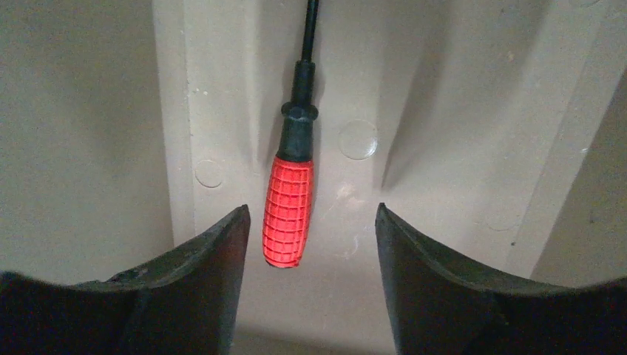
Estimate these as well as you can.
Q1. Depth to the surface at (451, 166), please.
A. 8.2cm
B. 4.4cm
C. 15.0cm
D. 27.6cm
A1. C

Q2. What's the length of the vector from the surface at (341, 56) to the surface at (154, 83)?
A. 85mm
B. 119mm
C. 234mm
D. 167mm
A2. A

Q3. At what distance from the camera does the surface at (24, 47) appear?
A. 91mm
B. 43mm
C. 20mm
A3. A

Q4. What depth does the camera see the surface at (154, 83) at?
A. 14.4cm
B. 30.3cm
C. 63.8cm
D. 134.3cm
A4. A

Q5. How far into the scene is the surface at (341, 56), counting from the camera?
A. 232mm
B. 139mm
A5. B

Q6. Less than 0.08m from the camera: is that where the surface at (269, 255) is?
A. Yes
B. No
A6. B

